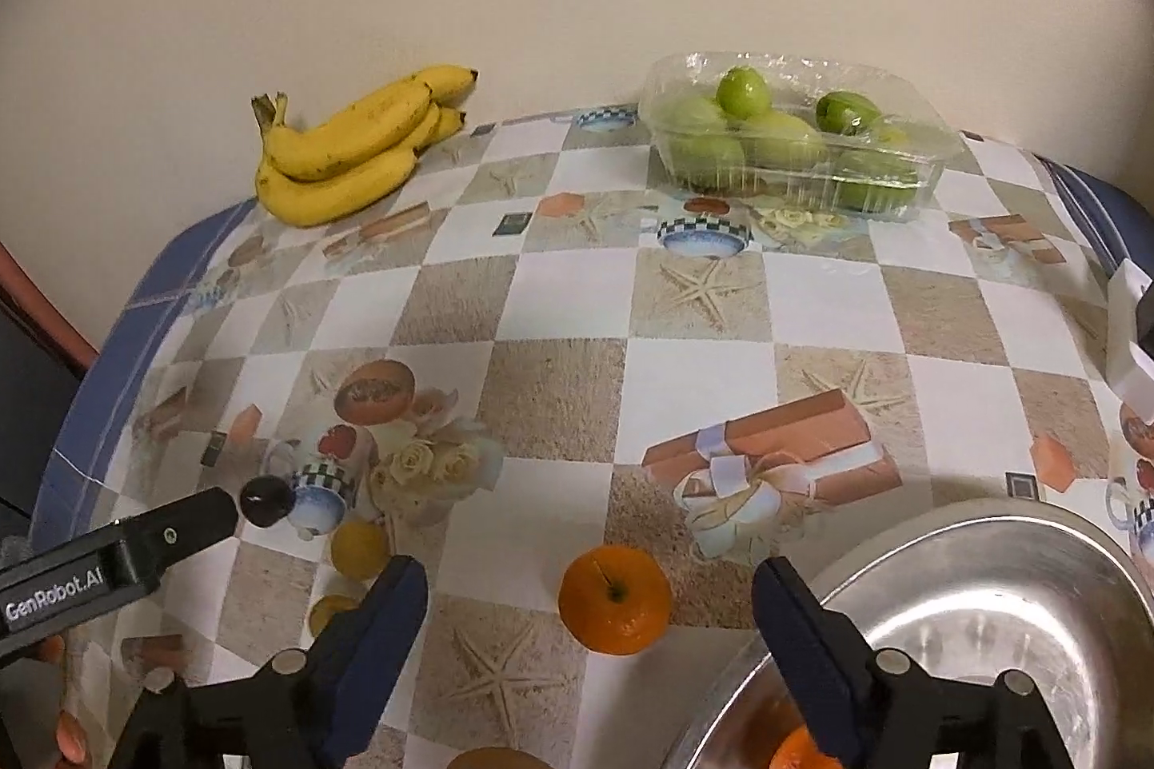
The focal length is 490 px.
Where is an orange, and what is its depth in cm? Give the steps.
Pixel: (616, 599)
Edges: (559, 593), (671, 607)
Size in pixels = sqrt((671 - 559)**2 + (607 - 593)**2) = 113 px
Real size ~ 3.6 cm
Distance from the camera = focal length * real size / size in pixels = 490 * 3.6 / 113 = 15.6 cm
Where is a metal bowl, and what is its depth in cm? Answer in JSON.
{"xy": [980, 587], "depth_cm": 13.4}
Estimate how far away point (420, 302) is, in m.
0.266
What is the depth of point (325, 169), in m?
0.312
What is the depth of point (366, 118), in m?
0.301
